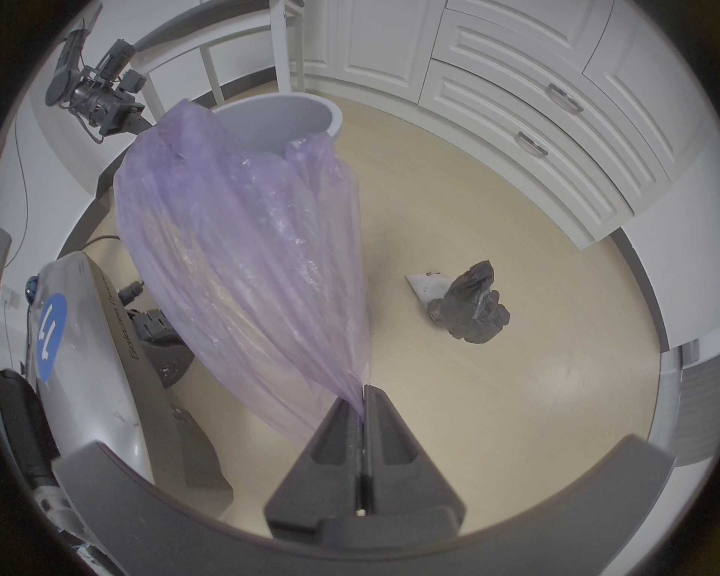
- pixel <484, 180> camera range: 50.8 centimetres.
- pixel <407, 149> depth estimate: 52.2 centimetres.
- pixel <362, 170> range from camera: 46.6 centimetres.
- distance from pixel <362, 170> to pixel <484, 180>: 39.8 centimetres.
